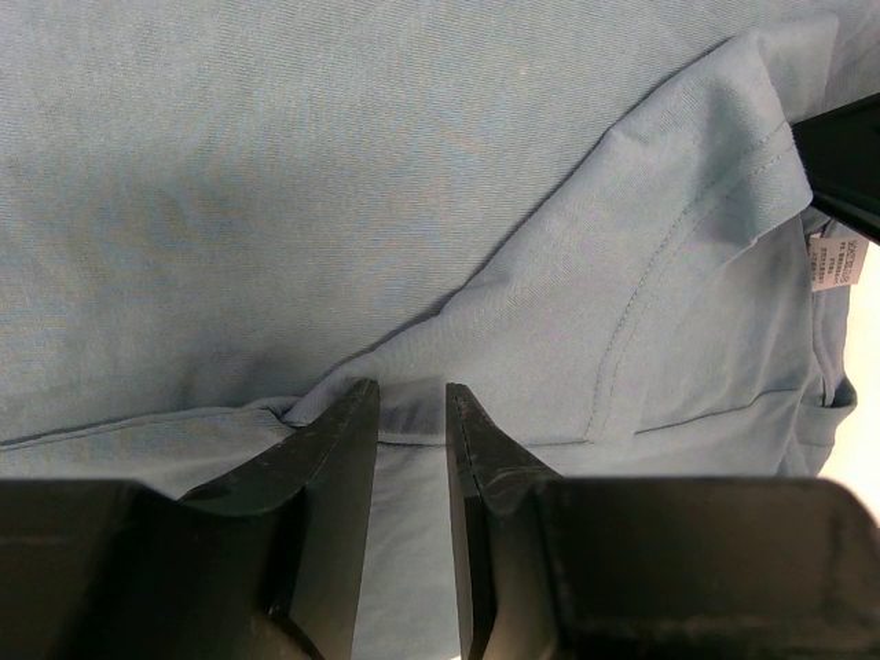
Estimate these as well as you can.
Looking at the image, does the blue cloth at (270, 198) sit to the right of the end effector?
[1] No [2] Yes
[1] No

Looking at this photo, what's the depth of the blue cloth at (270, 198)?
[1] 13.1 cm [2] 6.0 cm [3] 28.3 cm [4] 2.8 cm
[1] 13.1 cm

